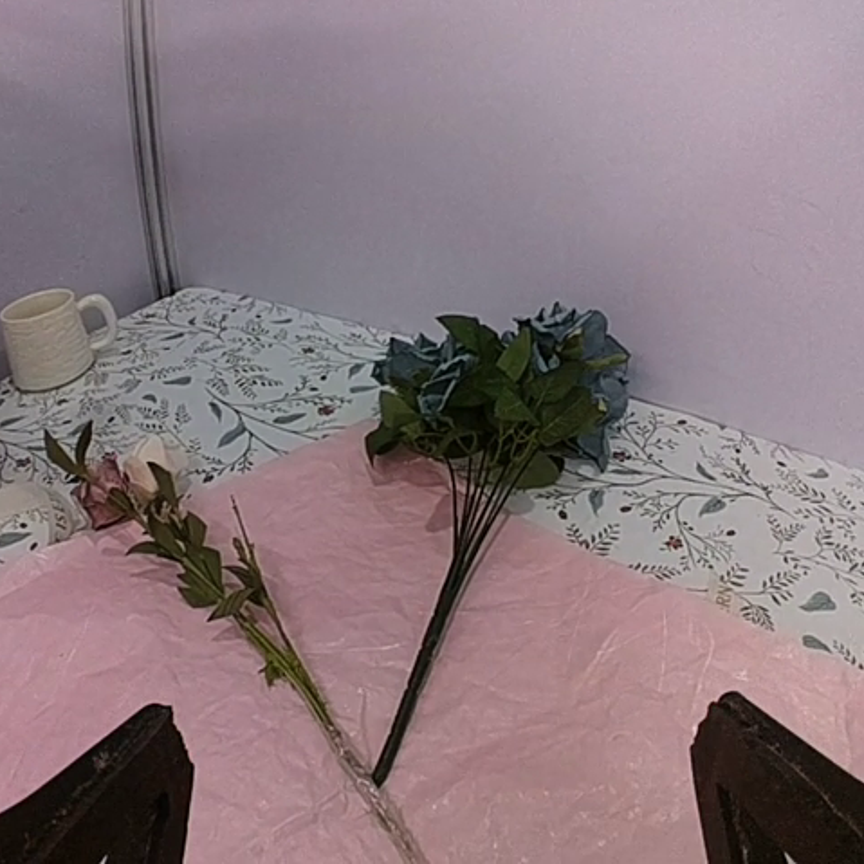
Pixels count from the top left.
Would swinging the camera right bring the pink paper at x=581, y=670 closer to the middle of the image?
Yes.
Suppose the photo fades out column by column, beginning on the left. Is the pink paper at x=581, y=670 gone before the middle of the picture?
No.
